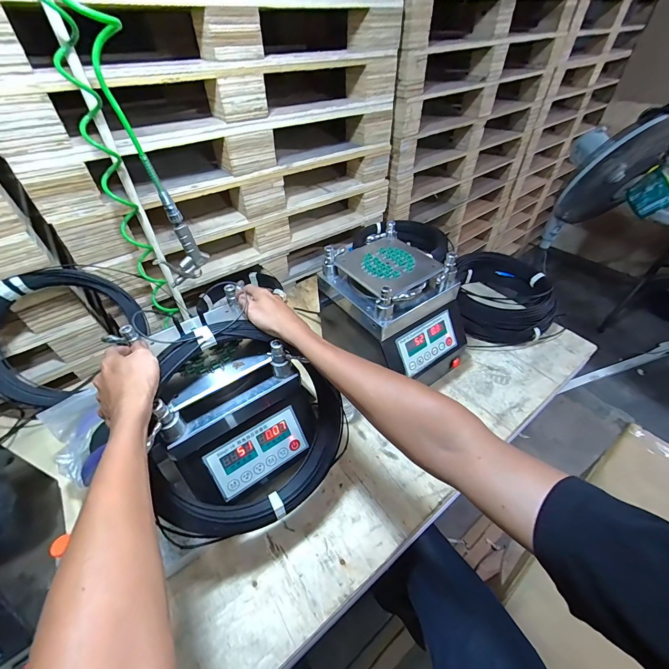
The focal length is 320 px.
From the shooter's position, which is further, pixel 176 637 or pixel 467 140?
pixel 467 140

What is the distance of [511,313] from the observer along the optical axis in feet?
2.540

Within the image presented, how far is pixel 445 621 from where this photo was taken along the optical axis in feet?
1.653

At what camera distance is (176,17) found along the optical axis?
2.972 feet

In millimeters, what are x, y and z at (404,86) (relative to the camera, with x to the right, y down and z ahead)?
(216, -764, 983)

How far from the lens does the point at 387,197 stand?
1.226 meters

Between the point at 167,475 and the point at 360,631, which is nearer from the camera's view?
the point at 167,475

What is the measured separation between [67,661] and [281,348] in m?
0.352

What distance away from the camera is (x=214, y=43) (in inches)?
27.36

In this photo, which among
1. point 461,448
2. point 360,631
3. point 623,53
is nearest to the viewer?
point 461,448

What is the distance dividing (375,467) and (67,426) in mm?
584

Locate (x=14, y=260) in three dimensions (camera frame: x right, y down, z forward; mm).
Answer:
(-689, -159, 687)

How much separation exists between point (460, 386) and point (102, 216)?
0.917 meters

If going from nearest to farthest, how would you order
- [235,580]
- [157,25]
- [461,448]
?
[461,448], [235,580], [157,25]

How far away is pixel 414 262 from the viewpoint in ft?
2.139

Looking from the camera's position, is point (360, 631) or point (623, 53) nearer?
point (360, 631)

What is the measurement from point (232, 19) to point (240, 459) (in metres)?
0.886

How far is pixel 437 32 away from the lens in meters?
1.207

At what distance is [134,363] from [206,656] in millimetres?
429

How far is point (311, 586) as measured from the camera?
1.663 ft

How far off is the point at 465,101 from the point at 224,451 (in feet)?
4.956

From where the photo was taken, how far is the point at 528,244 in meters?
2.282

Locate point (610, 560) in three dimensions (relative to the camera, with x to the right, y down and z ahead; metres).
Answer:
(0.179, 0.146, 0.207)
